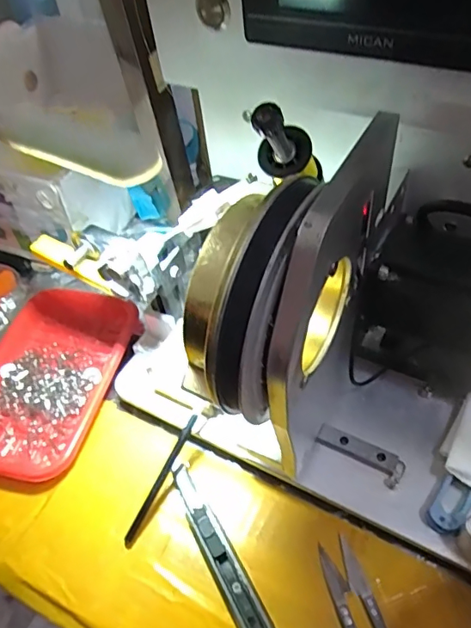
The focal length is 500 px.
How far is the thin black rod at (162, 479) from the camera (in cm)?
33.4
